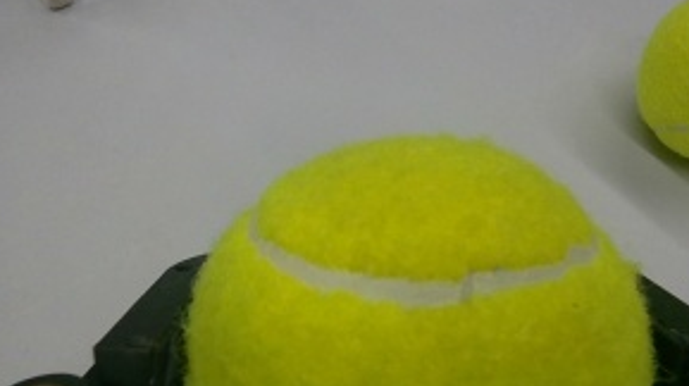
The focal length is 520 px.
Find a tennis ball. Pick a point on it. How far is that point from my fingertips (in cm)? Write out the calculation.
Where the fingertips would meet: pixel (392, 287), depth: about 11.2 cm
Tennis ball: pixel (418, 380), depth: about 5.3 cm
Ahead = object depth - fingertip depth = 5.3 - 11.2 = -5.9 cm
Right of the fingertips: about -0.2 cm
Down from the fingertips: about 0.6 cm
Distance = sqrt(ahead^2 + right^2 + down^2) = sqrt((-5.9)^2 + (-0.2)^2 + 0.6^2) = 5.9 cm
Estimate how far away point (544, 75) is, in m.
0.23
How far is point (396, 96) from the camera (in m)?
0.22
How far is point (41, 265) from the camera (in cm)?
17.3
